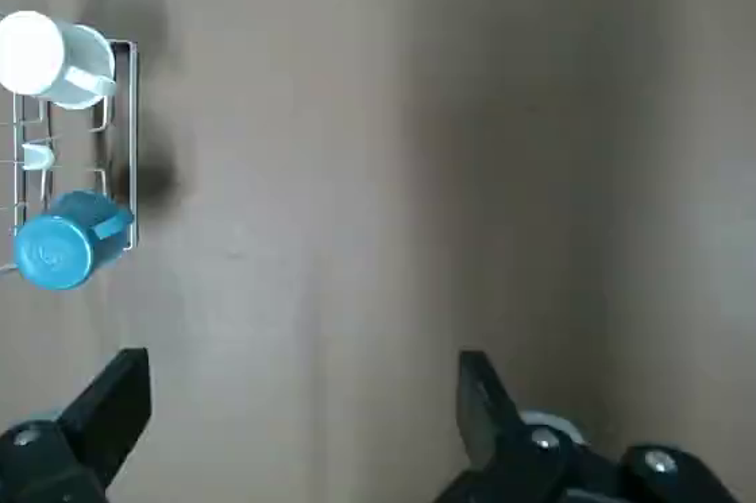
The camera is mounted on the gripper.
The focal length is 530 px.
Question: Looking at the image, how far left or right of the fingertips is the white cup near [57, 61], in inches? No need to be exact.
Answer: Roughly 8 inches left for the white cup near [57, 61].

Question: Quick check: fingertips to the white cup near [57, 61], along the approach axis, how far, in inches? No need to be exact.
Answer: Roughly 10 inches ahead of the tips.

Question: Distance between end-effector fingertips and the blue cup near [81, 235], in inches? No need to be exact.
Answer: Roughly 13 inches.

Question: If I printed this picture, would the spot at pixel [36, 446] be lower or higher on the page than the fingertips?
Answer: The spot at pixel [36, 446] is lower in the picture.

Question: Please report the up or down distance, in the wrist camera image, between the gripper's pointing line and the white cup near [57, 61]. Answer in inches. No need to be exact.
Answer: Target offset 5 inches up.

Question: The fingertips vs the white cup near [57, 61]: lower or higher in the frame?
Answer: The fingertips are lower in the frame.

